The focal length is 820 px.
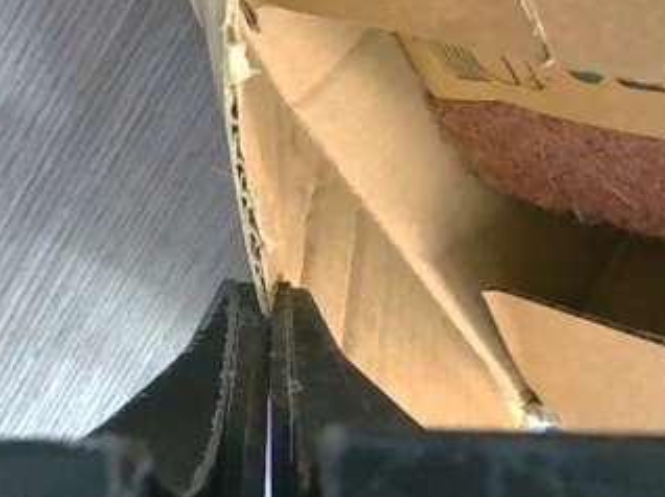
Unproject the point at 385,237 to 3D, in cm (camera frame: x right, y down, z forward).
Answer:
(1.3, -0.3, 20.8)

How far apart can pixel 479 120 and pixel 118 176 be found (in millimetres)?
86

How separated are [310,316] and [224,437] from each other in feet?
0.147

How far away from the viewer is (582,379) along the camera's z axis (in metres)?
0.221

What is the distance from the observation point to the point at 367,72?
188 mm

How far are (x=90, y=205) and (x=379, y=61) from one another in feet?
0.241

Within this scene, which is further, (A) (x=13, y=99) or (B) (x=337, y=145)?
(B) (x=337, y=145)

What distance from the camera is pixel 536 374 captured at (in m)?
0.241

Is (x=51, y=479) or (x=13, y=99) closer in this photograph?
(x=51, y=479)

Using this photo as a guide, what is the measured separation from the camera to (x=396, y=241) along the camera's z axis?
0.211 meters

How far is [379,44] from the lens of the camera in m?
0.188

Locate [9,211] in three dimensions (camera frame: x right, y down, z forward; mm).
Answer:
(-68, -8, 169)

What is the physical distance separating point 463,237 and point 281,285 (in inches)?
3.87

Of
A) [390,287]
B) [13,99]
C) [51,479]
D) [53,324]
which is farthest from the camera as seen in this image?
[390,287]

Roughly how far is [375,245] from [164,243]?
0.170ft

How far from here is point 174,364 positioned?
0.332 ft

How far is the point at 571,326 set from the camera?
0.202 metres

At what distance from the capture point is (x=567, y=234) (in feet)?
0.770

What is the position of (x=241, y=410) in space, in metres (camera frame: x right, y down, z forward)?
(-0.010, 0.017, 0.087)

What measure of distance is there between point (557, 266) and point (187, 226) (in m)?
0.105

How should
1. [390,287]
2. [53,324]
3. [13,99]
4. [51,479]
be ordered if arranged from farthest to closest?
[390,287] → [53,324] → [13,99] → [51,479]

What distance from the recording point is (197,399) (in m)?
0.089
